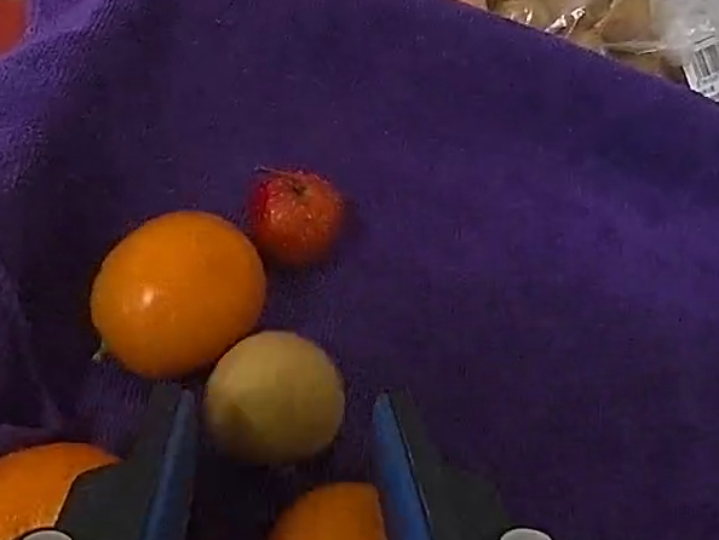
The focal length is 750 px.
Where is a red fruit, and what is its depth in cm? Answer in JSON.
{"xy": [295, 217], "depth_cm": 16.8}
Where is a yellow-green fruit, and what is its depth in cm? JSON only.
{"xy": [272, 396], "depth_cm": 13.0}
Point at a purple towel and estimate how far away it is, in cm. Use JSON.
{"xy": [599, 225], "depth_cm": 20.9}
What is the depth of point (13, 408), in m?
0.126
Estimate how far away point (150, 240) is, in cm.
14.8
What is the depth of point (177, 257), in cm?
14.4
